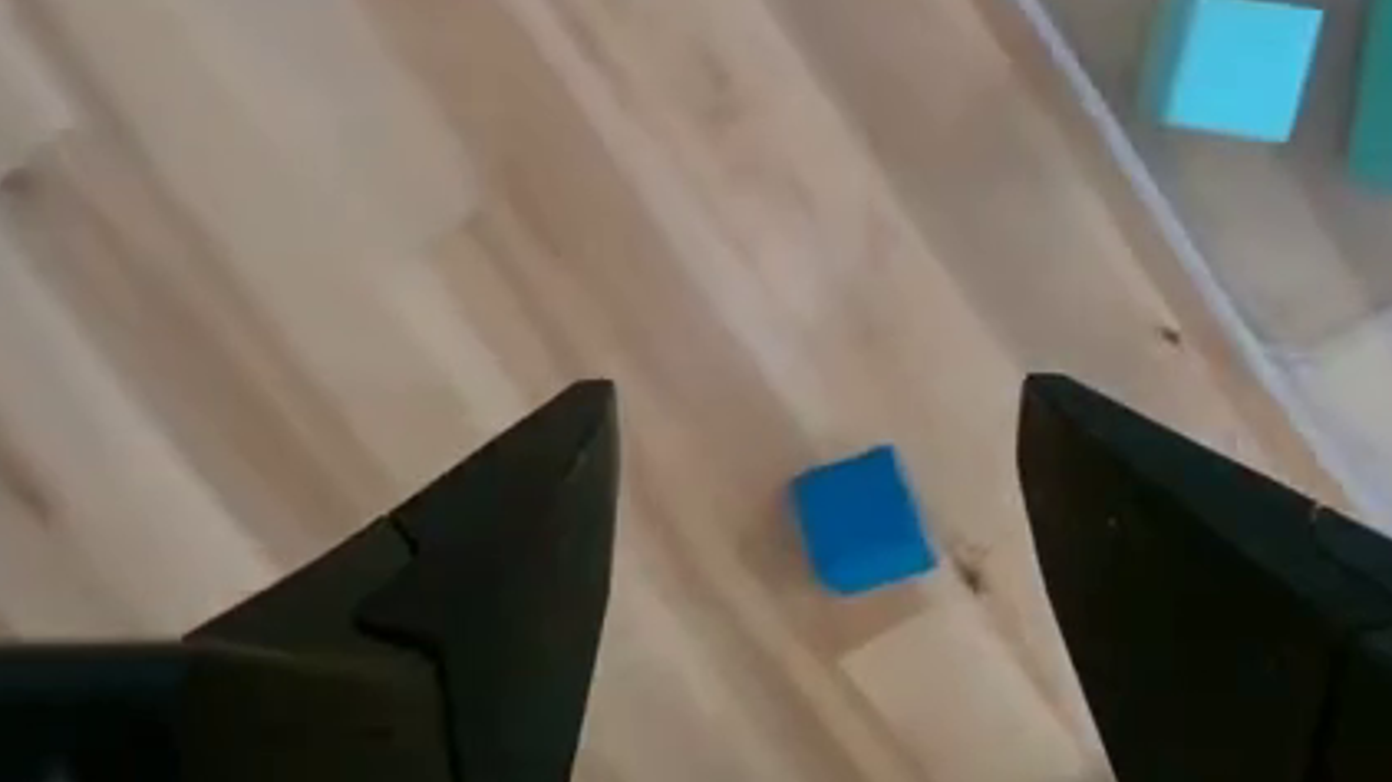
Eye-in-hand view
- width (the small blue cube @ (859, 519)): 3.2 cm
